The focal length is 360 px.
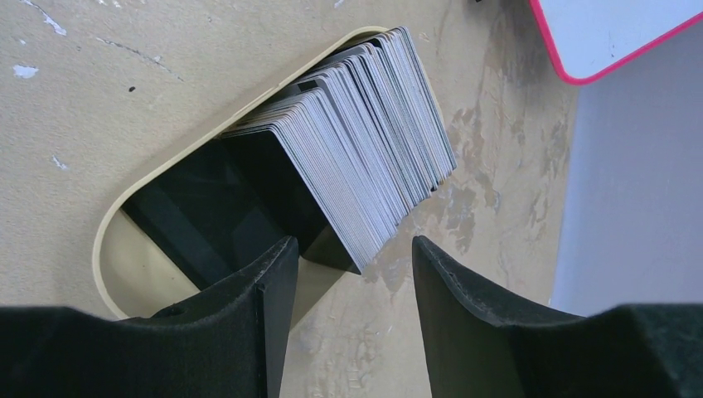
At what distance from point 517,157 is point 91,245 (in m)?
0.34

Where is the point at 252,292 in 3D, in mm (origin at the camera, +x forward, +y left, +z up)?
(87, 26, -21)

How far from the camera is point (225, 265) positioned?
193 mm

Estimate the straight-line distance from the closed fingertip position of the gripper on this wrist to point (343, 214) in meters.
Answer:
0.02

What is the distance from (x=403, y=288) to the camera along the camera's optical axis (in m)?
0.29

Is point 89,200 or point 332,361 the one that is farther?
point 332,361

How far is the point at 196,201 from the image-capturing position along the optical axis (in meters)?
0.18

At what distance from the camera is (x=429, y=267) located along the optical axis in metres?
0.11

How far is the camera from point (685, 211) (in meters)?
0.36

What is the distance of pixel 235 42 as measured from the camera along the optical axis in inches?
7.23

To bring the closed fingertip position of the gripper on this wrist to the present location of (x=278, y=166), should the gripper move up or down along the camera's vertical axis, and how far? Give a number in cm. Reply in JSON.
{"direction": "up", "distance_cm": 3.2}

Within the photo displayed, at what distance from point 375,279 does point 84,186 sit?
0.605 feet

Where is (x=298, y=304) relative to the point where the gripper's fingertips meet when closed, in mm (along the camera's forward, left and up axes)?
(43, 30, -38)

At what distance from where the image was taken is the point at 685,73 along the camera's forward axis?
1.162ft

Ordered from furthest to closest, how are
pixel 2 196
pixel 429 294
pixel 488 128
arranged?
pixel 488 128 → pixel 2 196 → pixel 429 294

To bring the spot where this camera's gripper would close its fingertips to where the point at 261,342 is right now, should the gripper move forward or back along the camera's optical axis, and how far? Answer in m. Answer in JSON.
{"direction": "back", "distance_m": 0.059}

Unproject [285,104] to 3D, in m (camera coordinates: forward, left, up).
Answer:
(0.154, 0.031, 0.043)

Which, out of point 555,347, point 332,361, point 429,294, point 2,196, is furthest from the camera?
point 332,361

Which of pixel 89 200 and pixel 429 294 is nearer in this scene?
pixel 429 294

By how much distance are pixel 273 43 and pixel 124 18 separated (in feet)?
0.23

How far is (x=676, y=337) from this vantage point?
32mm

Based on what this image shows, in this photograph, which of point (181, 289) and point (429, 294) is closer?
point (429, 294)

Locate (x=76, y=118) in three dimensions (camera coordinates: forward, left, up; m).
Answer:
(0.151, 0.120, 0.037)

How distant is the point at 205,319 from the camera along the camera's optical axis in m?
0.06

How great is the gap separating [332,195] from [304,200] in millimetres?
14

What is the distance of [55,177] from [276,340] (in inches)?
4.88

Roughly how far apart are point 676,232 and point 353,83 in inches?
15.73
